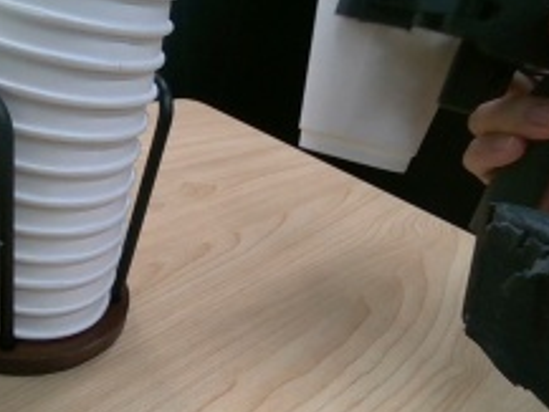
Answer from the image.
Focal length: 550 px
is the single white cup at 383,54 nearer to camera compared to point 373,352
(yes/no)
Yes
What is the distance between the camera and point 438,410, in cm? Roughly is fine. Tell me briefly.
Close to 30 cm.
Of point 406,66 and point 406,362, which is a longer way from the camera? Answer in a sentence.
That would be point 406,362.
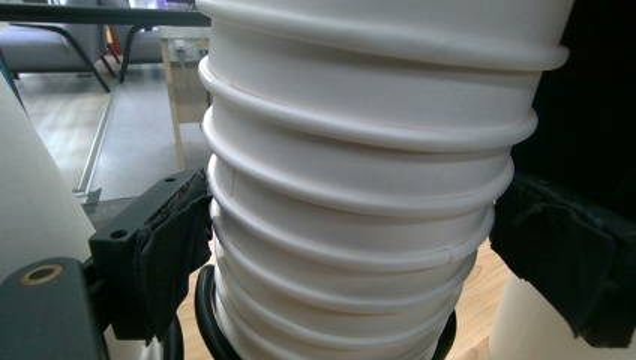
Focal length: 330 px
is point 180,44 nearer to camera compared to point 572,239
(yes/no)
No
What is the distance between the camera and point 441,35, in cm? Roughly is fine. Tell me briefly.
Close to 4 cm.
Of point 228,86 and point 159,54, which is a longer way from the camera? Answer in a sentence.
That would be point 159,54.
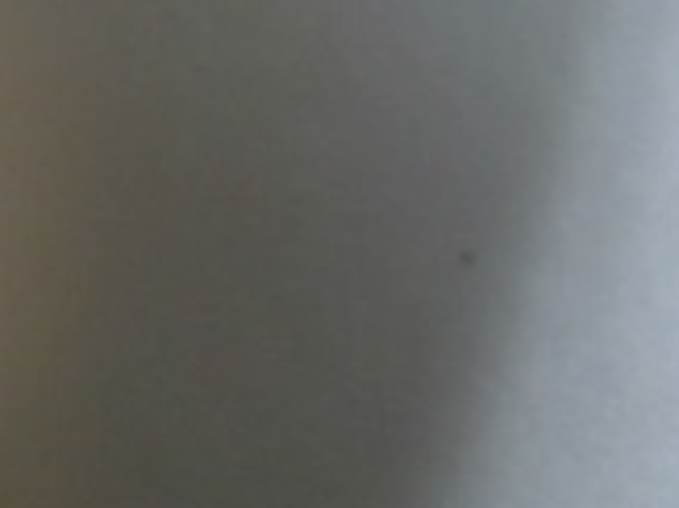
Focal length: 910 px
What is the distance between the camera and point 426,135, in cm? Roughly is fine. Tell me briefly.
Close to 4 cm.
